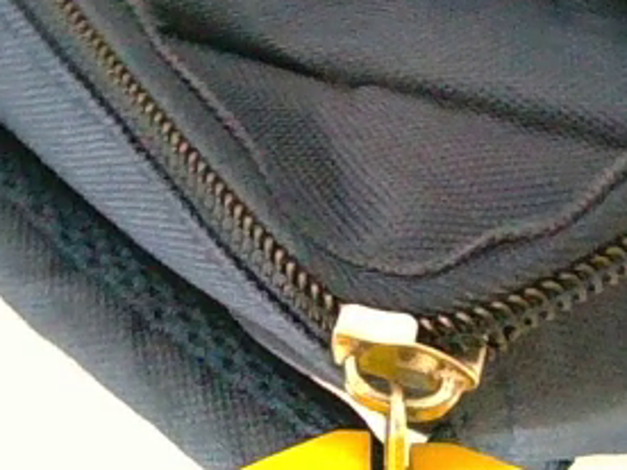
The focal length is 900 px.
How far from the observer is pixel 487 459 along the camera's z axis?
86 millimetres

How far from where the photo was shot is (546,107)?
14.8 cm

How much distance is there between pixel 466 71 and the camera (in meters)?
0.155

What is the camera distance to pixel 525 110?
0.489 feet

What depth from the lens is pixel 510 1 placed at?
161 millimetres

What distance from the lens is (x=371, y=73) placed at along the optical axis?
0.158 metres

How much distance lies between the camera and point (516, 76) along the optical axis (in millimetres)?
153

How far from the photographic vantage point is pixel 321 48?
0.163 meters

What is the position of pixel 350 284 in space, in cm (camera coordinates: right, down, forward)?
(0.4, 0.5, 9.1)

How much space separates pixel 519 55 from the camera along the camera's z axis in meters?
0.155

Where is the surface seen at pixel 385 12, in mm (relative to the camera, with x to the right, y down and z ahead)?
(14, -42, 164)
